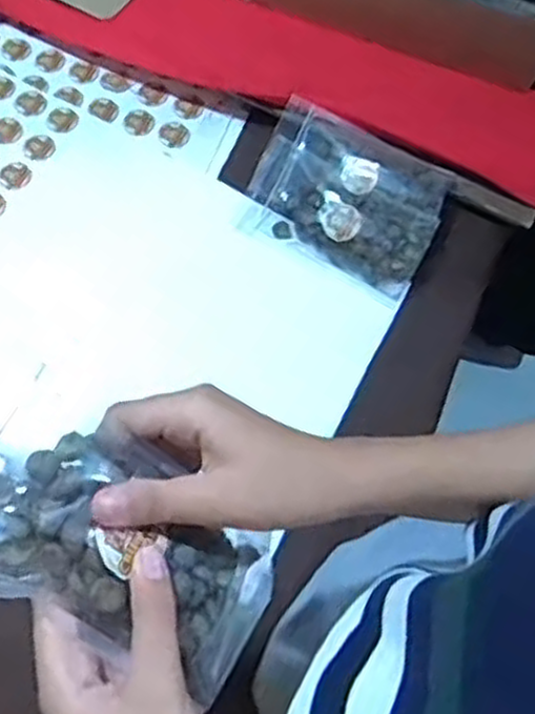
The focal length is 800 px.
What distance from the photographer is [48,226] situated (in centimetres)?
73.6

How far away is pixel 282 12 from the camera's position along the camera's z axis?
801 millimetres

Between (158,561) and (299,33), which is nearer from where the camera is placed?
(158,561)

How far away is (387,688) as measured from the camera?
353 mm

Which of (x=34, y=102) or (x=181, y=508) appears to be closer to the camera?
(x=181, y=508)

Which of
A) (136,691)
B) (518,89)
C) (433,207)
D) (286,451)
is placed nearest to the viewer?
(136,691)

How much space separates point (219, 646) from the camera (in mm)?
389

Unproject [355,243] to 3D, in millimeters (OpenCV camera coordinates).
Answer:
(79, -103, 720)

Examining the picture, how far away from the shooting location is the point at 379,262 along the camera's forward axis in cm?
72.0

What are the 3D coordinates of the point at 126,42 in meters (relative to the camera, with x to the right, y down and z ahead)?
(-0.144, -0.323, 0.781)

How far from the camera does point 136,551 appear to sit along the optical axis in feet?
1.19

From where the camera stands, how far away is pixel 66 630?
0.36 metres

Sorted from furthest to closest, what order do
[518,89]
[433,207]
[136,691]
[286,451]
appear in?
1. [518,89]
2. [433,207]
3. [286,451]
4. [136,691]

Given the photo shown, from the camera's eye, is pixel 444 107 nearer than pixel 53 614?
No

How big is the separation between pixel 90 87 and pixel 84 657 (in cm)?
57.9

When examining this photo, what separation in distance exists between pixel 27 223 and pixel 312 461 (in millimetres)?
455

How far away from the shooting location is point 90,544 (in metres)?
0.36

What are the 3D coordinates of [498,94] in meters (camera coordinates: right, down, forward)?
(0.236, -0.268, 0.805)

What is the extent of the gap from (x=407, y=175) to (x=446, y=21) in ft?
0.54

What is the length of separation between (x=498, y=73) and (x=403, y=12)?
11.8 cm

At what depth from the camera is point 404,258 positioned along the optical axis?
0.72 metres

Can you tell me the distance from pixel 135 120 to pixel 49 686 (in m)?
0.56

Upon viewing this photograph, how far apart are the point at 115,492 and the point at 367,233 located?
0.42m
